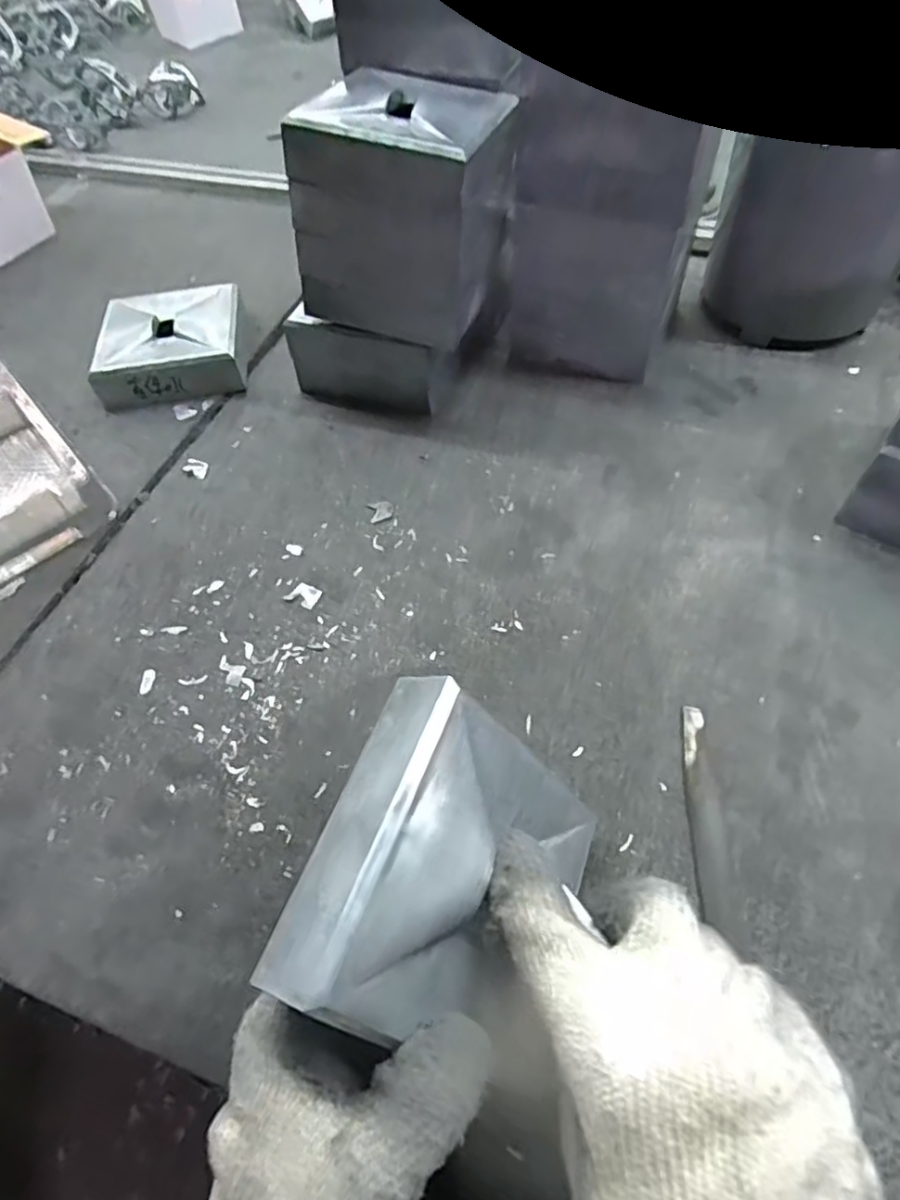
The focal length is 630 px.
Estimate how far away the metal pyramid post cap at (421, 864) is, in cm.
26.9
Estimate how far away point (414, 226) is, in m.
0.425
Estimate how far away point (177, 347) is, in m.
0.581
